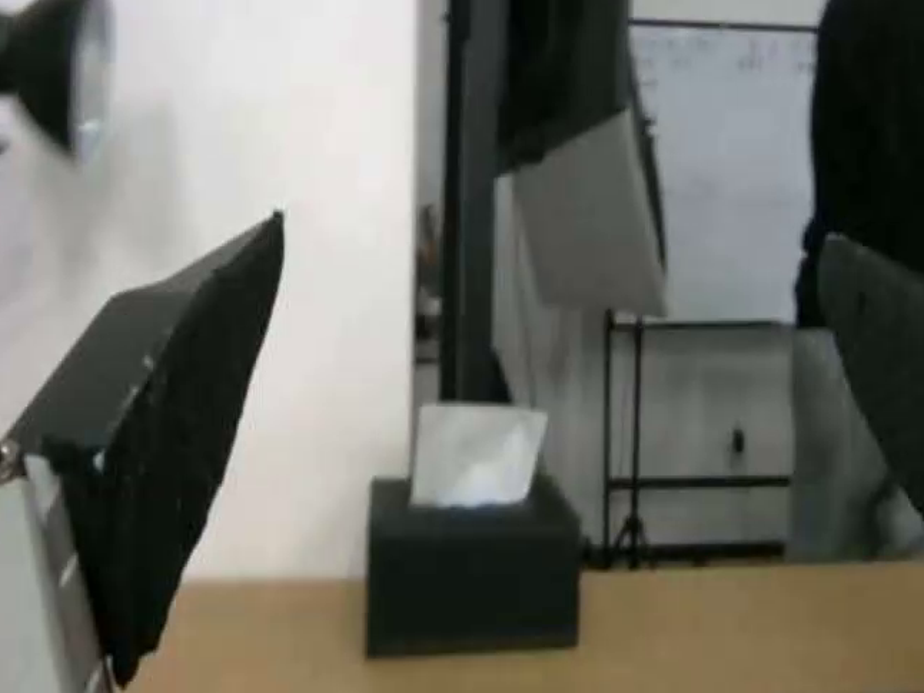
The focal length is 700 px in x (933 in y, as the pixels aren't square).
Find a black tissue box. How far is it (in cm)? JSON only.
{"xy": [461, 577], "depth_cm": 63.5}
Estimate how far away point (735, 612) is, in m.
0.722
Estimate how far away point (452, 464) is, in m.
0.685
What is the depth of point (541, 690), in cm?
58.7
